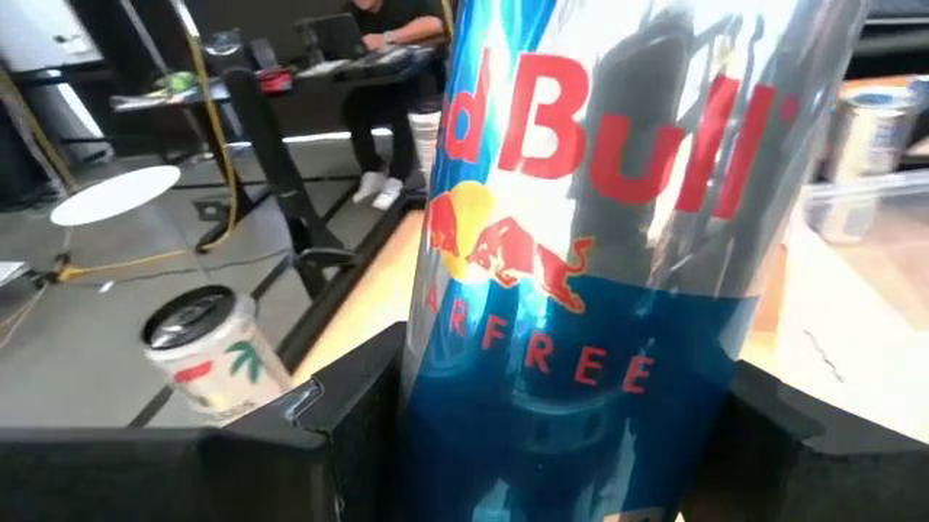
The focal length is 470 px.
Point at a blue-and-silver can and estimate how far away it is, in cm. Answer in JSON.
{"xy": [610, 218], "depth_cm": 5.9}
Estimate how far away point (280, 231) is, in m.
2.599
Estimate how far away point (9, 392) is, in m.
1.880
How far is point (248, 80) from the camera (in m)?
1.833
